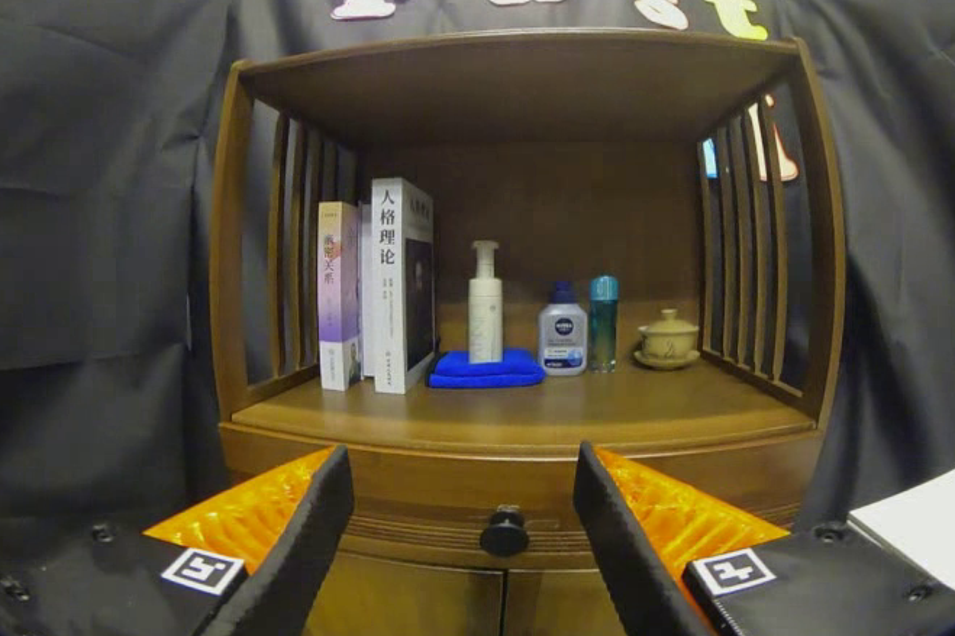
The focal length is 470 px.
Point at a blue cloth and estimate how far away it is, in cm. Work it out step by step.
Location: (518, 371)
Opposite edges: (430, 371), (540, 365)
Apparent span = √((540 - 430)² + (371 - 365)²) = 110 px
Real span ≈ 12.8 cm
Depth = focal length · real span / apparent span = 470 · 12.8 / 110 = 54.7 cm
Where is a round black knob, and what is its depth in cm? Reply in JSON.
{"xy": [505, 533], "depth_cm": 31.0}
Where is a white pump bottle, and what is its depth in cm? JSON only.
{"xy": [486, 287], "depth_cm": 60.3}
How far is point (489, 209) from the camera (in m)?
0.713
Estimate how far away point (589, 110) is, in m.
0.551
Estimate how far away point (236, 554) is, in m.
0.070
